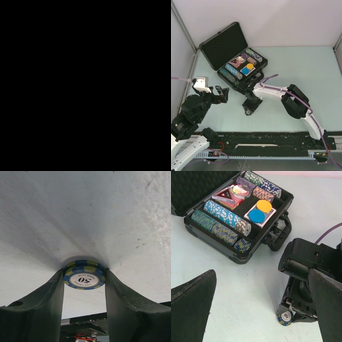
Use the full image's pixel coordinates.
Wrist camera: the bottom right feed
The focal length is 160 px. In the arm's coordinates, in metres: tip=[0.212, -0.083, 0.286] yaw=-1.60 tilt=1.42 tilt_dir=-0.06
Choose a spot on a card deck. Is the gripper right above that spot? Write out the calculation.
Card deck: pixel (237, 201)
Spot straight below the gripper: (239, 318)
Offset right in the image: about -0.037 m
Offset up in the image: about 0.330 m
Image right, in the arm's axes = (cos(yaw), sin(yaw)) = (cos(-1.60), sin(-1.60)) = (-0.029, -1.000)
Image up, in the arm's axes = (-sin(yaw), cos(yaw)) = (1.000, -0.029)
Move = offset right * image right + offset up * image up = -0.037 * (-0.029, -1.000) + 0.330 * (1.000, -0.029) = (0.331, 0.027) m
Target = tip + move = (0.212, -0.083) + (0.331, 0.027) = (0.543, -0.056) m
Distance to move = sqrt(0.331^2 + 0.027^2) = 0.332 m
Lined up (within 0.02 m)? 0.332 >= 0.02, so no
